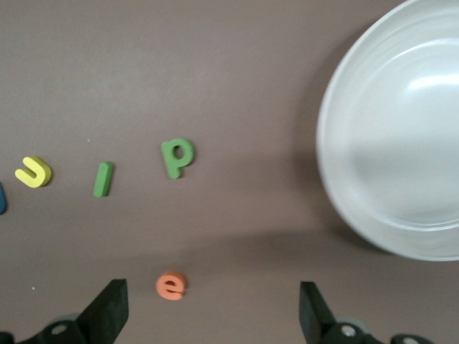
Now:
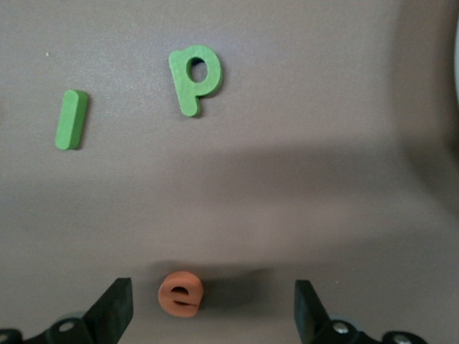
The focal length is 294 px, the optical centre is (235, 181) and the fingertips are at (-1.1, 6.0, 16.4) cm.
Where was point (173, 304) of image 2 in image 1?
[166, 291]
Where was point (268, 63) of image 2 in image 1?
[221, 148]
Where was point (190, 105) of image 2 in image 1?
[174, 172]
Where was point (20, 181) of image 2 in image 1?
[70, 215]
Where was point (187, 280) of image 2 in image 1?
[175, 276]
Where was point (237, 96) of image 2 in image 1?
[203, 166]
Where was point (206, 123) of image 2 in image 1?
[185, 181]
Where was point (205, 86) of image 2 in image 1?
[183, 161]
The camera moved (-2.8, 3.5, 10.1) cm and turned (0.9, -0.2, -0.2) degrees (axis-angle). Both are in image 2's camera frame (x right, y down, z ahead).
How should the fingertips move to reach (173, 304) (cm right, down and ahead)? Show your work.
Match in image 1: (166, 291)
Lens distortion: small
Without the rotation = (166, 291) rotated by (-0.9, 0.2, 0.2) degrees = (166, 296)
Disparity in y = 296 − 304 = -8 px, too small to triangulate
Depth ≈ 17.0 cm
Right of the camera = (x − centre x) × depth ÷ focal length = (173 − 235) × 17.0 ÷ 294 = -3.6 cm
Down from the camera = (y − centre y) × depth ÷ focal length = (304 − 181) × 17.0 ÷ 294 = 7.1 cm
Offset = (right, down, depth) − fingertips = (-3.6, 7.1, 17.0) − (-1.1, 6.0, 16.4) = (-2.5, 1.1, 0.6) cm
Would closing now pinch that exact spot? maybe
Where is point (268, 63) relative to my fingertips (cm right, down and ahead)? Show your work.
Match in image 1: (221, 148)
Lens distortion: small
Without the rotation = (221, 148) rotated by (-0.9, 0.2, 0.2) degrees = (222, 153)
Disparity in y = 153 − 63 = 90 px
Pixels from centre = 153 − 181 = -28 px
Depth = (focal length × move down − pixels from centre × move ahead) ÷ disparity = (294 × 3.5 − (-28) × 10.1) ÷ 90 = (1029 − (-282.8)) ÷ 90 = 1311.8 ÷ 90 = 14.6 cm
Right of the camera = (x − centre x) × depth ÷ focal length = (268 − 235) × 14.6 ÷ 294 = 1.6 cm
Down from the camera = (y − centre y) × depth ÷ focal length = (63 − 181) × 14.6 ÷ 294 = -5.9 cm
Offset = (right, down, depth) − fingertips = (1.6, -5.9, 14.6) − (-1.1, 6.0, 16.4) = (2.7, -11.9, -1.8) cm
Would closing now pinch that exact spot? no
